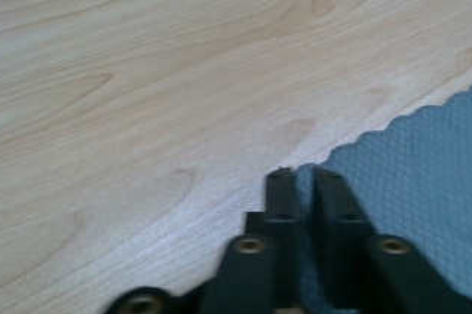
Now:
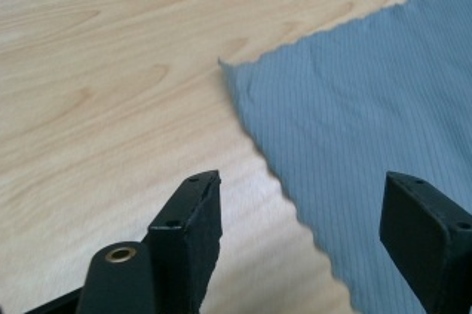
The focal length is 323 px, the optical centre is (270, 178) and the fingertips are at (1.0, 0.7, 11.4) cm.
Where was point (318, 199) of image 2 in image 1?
out of view
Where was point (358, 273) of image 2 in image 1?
out of view
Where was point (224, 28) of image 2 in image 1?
[280, 102]
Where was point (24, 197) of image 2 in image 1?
out of view
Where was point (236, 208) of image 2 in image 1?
out of view
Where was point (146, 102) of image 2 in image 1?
[157, 241]
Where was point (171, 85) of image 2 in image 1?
[198, 207]
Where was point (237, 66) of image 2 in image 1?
[296, 171]
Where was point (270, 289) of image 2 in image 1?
out of view
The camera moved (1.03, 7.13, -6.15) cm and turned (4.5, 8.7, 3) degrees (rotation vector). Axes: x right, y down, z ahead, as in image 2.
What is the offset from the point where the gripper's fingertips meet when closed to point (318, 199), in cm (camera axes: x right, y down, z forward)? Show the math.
Same point in image 1: out of view, so can't triangulate
Depth ~ 14.5 cm
Right of the camera = (x - centre x) * depth / focal length = (318 - 270) * 14.5 / 323 = 2.2 cm
Down from the camera = (y - centre y) * depth / focal length = (199 - 178) * 14.5 / 323 = 0.9 cm
From the fingertips = (right, down, depth) - fingertips = (2.2, 0.9, 14.5) - (1.0, 0.7, 11.4) = (1.2, 0.2, 3.1) cm
Between the fingers? no
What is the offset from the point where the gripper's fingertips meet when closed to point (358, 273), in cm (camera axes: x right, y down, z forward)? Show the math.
Same point in image 1: out of view, so can't triangulate
Depth ~ 13.0 cm
Right of the camera = (x - centre x) * depth / focal length = (358 - 270) * 13.0 / 323 = 3.5 cm
Down from the camera = (y - centre y) * depth / focal length = (273 - 178) * 13.0 / 323 = 3.8 cm
From the fingertips = (right, down, depth) - fingertips = (3.5, 3.8, 13.0) - (1.0, 0.7, 11.4) = (2.5, 3.1, 1.6) cm
Between the fingers? no
